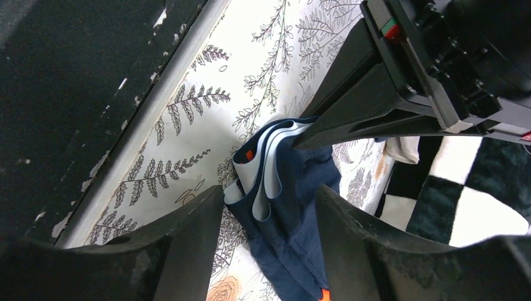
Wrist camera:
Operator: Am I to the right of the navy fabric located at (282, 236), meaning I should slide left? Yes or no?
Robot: No.
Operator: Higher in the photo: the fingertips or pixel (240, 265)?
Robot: The fingertips.
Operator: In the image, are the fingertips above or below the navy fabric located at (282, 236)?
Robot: Above.
